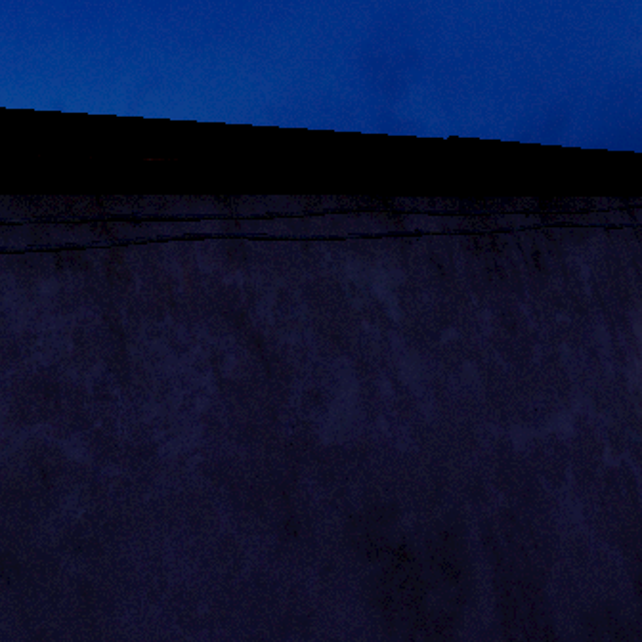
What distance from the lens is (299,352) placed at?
91.4 inches

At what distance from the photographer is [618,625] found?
2637 mm

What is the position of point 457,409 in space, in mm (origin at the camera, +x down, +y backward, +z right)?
(375, -2581, 586)

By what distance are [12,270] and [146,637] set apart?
3.86 ft

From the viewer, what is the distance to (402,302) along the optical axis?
261 cm

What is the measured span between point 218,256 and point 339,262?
20.2 inches

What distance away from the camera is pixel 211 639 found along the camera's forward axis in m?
1.91

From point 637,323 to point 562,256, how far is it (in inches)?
23.8

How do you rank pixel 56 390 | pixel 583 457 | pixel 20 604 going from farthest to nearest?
pixel 583 457 > pixel 56 390 > pixel 20 604

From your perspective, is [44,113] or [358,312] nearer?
[44,113]

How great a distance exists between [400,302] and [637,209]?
201 cm

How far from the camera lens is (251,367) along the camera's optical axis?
222 cm

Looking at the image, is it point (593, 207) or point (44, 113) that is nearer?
point (44, 113)

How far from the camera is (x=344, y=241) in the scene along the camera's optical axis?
257 cm

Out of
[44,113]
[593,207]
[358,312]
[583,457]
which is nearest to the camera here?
[44,113]

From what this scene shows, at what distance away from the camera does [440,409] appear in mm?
2542

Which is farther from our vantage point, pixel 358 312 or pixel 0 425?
pixel 358 312

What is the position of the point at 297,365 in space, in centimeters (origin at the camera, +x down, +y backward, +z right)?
(17, -230, -8)

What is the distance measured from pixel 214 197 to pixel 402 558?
1.53m

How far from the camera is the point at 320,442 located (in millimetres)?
2256

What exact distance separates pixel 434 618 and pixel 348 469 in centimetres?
63

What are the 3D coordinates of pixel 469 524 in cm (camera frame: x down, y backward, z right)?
(81, -244, 60)

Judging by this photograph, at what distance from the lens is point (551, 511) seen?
2.65 metres
